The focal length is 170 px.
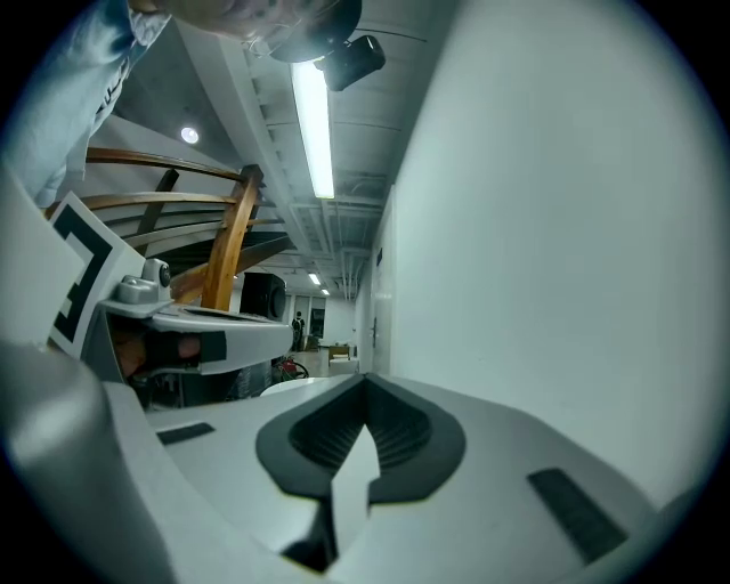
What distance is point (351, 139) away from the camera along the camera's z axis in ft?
3.09

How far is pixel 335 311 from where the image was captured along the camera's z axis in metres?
2.12

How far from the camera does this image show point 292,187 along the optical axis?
1279mm

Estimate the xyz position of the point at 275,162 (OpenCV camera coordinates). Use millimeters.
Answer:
(-675, -929, 1029)

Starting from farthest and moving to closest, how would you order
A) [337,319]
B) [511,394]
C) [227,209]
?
1. [337,319]
2. [227,209]
3. [511,394]

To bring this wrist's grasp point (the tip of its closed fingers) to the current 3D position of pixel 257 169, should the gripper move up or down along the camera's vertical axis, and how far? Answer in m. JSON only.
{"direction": "up", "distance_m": 0.945}

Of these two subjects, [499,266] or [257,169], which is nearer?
[499,266]

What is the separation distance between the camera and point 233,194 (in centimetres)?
96.4

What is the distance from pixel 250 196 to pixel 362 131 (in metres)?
0.90

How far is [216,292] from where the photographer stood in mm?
845

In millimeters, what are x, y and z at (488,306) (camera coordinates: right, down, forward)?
(207, 32, 255)

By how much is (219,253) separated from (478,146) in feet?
4.32

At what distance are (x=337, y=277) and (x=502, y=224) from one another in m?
2.06

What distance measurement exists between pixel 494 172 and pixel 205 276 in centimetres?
139.1

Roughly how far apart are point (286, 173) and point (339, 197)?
0.48 meters

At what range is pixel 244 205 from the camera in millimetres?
990

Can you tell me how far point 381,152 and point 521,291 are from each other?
1.29m

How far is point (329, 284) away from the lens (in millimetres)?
2167

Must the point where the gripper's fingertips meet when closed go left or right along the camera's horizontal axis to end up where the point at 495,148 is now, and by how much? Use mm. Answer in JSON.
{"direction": "right", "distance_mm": 223}

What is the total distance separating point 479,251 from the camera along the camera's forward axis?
27.4cm

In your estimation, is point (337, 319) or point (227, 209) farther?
point (337, 319)

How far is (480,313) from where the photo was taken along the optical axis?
27.4 centimetres

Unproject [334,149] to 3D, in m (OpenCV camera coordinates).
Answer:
(-0.220, -0.959, 1.006)

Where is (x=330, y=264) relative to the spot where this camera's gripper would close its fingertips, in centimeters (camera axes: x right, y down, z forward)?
(-46.7, -35.8, 211.1)

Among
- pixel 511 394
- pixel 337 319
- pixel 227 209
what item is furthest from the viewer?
pixel 337 319

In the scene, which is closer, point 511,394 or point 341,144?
point 511,394

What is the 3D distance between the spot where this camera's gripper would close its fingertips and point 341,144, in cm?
134.9
